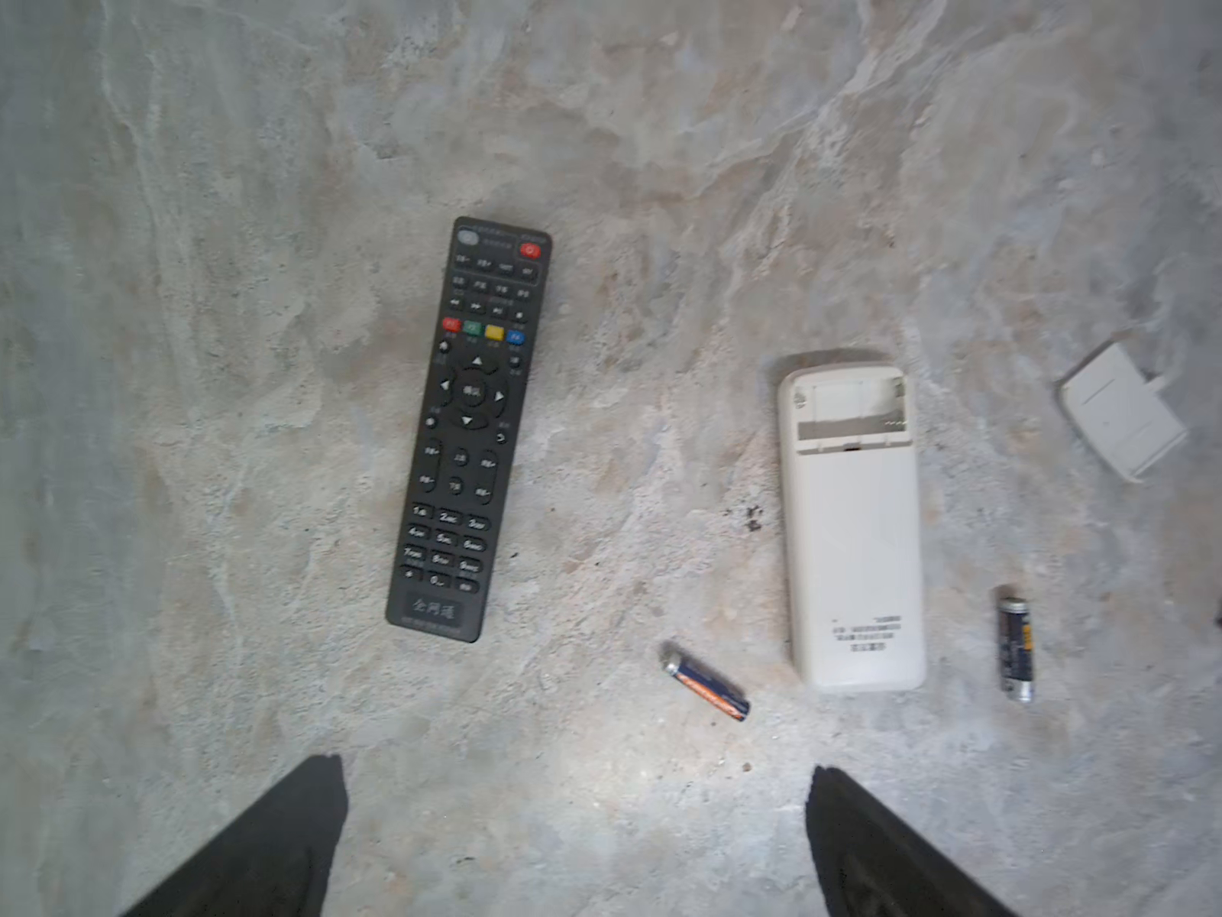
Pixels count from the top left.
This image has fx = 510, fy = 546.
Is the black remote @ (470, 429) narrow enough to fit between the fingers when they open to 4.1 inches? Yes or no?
Yes
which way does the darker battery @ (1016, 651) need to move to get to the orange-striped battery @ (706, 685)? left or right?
Left
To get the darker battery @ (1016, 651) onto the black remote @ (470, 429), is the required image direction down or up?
Up
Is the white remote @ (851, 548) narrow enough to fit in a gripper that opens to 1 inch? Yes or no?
No
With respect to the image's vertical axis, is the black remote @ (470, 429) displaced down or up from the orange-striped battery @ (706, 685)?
Up
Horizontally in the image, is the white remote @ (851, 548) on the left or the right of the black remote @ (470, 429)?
Right
